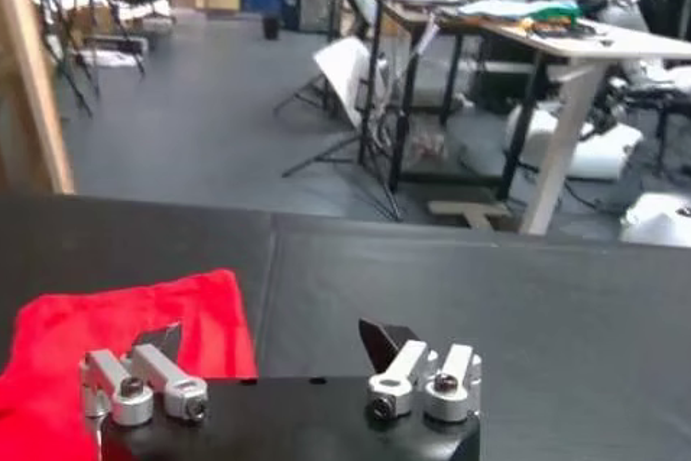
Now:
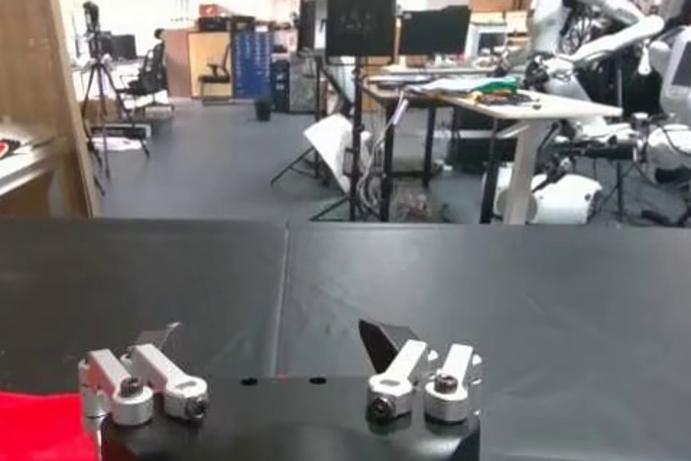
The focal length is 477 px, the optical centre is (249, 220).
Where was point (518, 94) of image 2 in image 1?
[578, 25]
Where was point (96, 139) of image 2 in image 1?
[86, 52]
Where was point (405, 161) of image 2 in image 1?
[423, 94]
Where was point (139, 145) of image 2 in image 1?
[134, 61]
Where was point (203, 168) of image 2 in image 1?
[201, 91]
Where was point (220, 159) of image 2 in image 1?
[221, 82]
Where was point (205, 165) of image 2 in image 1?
[205, 88]
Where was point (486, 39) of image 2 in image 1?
out of view
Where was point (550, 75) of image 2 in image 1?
[609, 2]
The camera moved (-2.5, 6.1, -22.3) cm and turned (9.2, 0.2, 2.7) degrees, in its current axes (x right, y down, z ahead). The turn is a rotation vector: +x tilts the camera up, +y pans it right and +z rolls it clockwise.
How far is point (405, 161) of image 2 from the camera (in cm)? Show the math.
Match in image 1: (423, 94)
Lens distortion: small
Corrected for the turn = (423, 94) rotated by (-9.2, -0.2, -2.7) degrees = (412, 166)
Disparity in x = 412 - 405 = 7 px, too small to triangulate
Depth ≈ 368.4 cm
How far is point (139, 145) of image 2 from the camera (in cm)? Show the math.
Match in image 1: (134, 61)
Lens distortion: small
Corrected for the turn = (134, 61) rotated by (-9.2, -0.2, -2.7) degrees = (131, 148)
Disparity in x = 131 - 139 = -8 px, too small to triangulate
Depth ≈ 484.0 cm
